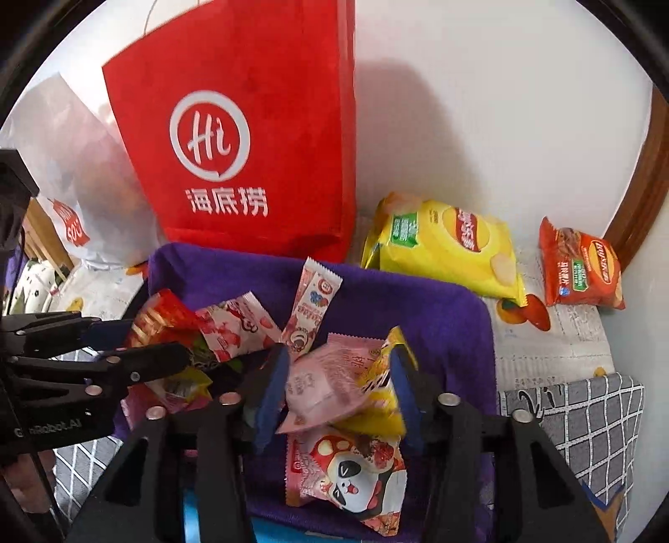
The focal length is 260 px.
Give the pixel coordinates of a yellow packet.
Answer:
(387, 375)

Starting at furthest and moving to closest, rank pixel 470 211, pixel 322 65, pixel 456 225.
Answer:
pixel 470 211, pixel 456 225, pixel 322 65

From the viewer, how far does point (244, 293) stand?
251mm

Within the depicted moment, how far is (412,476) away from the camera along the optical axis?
0.461 feet

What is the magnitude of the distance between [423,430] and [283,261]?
0.661ft

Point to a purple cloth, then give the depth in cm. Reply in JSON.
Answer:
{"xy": [439, 317], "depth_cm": 21.6}

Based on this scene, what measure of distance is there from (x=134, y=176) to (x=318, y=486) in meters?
0.378

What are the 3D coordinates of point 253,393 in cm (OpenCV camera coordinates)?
(-3.0, 3.8, 8.0)

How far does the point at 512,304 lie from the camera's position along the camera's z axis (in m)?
0.248

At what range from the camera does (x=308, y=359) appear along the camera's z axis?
179 mm

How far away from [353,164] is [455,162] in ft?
0.448

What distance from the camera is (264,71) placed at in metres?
0.119

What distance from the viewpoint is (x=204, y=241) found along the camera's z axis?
259 mm

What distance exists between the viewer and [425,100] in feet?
0.738

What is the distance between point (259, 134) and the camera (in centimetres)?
16.0

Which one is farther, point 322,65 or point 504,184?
point 504,184

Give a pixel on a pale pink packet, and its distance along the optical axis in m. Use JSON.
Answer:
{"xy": [321, 388], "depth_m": 0.151}

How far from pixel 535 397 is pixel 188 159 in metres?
0.384

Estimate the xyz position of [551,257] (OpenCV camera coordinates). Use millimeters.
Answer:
(276, -35, 251)

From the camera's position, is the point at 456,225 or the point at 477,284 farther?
the point at 456,225
